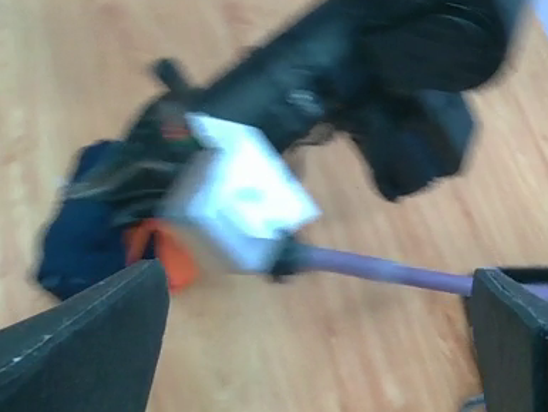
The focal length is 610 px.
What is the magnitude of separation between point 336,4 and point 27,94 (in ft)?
0.766

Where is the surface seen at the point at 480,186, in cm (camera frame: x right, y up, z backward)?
(19.9, 1.9, -56.9)

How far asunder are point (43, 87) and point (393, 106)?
250mm

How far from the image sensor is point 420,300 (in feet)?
1.601

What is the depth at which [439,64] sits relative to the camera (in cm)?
26.9

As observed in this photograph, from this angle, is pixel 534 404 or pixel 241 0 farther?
pixel 241 0

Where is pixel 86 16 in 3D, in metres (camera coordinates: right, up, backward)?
(-0.138, 0.141, -0.473)

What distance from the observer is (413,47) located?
0.881 feet

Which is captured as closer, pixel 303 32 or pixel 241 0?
pixel 303 32

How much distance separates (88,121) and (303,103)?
7.55 inches

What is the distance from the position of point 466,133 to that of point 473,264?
8.81 inches

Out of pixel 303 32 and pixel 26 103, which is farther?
pixel 26 103

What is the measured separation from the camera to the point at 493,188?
1.884 ft

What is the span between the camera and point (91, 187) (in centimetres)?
36.2

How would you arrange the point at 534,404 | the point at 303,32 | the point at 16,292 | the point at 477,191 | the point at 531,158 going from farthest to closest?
the point at 531,158, the point at 477,191, the point at 16,292, the point at 303,32, the point at 534,404

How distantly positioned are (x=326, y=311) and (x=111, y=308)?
34.3 cm

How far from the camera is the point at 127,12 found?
0.489 metres

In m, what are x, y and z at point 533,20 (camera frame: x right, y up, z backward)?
(0.323, 0.230, -0.727)

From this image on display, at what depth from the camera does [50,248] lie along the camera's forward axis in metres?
0.348

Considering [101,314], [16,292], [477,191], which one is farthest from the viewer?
[477,191]

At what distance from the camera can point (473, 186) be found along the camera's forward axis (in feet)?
1.857

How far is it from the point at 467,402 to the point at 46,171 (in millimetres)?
350

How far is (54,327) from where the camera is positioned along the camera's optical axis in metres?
0.110
